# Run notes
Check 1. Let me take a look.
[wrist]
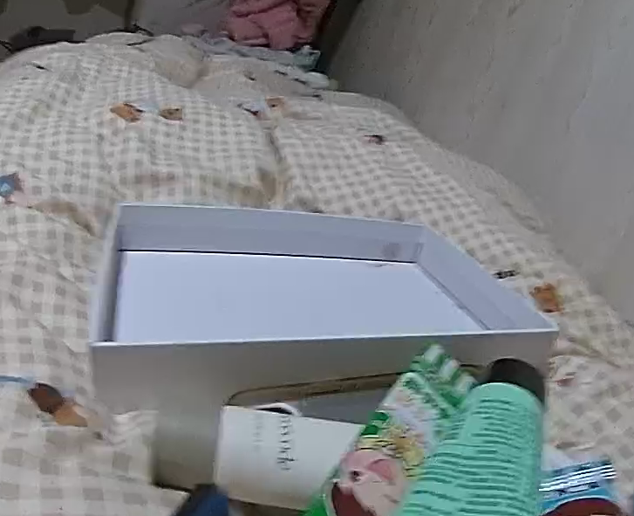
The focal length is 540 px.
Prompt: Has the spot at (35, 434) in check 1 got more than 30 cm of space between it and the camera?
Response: no

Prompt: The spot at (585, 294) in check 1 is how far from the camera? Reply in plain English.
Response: Approximately 43.6 cm.

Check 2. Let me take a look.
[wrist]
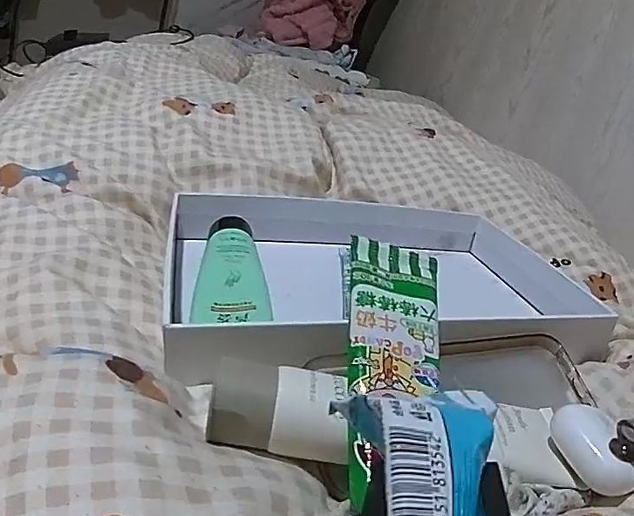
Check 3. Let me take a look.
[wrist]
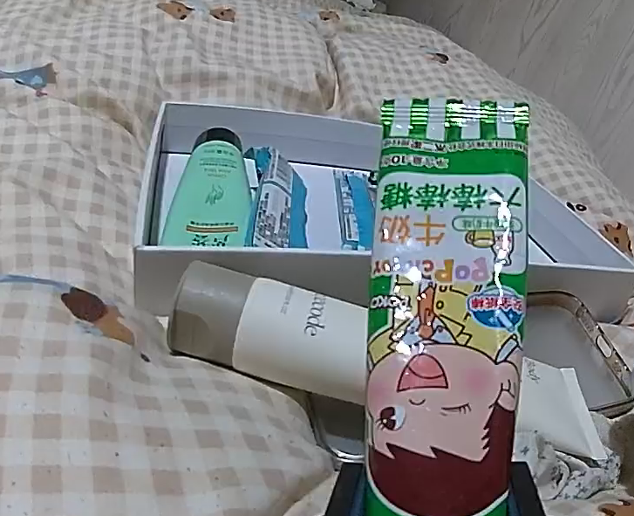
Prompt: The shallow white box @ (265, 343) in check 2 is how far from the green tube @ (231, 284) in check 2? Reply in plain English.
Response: Close to 8.1 cm.

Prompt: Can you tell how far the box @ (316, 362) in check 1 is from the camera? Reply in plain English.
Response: 25.4 cm, roughly.

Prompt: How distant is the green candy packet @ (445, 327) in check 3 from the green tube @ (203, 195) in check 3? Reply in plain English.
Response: Best guess: 20.1 cm.

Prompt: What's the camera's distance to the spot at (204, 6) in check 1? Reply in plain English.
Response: Depth: 195.1 cm.

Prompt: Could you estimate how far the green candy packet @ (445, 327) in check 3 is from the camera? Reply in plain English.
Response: That's 10.2 cm.

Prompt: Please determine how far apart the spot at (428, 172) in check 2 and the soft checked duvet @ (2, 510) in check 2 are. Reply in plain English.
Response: Best guess: 47.8 cm.

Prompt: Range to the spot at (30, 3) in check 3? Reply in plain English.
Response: The camera is 37.7 cm from the spot at (30, 3) in check 3.

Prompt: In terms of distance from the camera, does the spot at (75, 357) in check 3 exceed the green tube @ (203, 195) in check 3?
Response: no

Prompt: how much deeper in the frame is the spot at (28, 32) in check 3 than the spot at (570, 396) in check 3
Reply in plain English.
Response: Roughly 15.8 cm.

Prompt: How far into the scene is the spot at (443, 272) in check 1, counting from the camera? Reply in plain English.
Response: It's 43.2 cm away.

